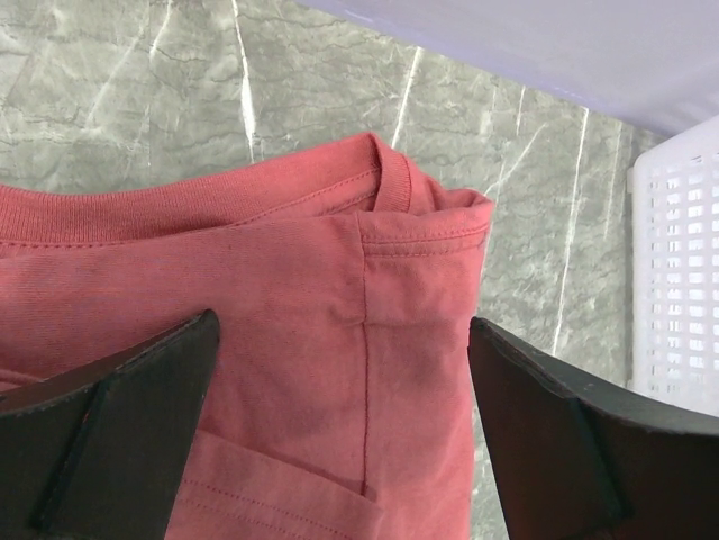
Query: What's the distance from my viewpoint to the collar seen at (280,194)? Answer in a sentence.
Result: The collar seen at (280,194) appears at a camera distance of 6.3 inches.
Query: please estimate depth for the spot at (575,259)
Answer in a sentence.
Result: The distance between the camera and the spot at (575,259) comes out to 11.1 inches.
Query: please estimate depth for the spot at (681,392)
Answer in a sentence.
Result: Relative to the camera, the spot at (681,392) sits at a depth of 11.0 inches.
Query: Give me the range from the camera to the spot at (144,425). Answer in a sentence.
Result: The range from the camera to the spot at (144,425) is 4.0 inches.
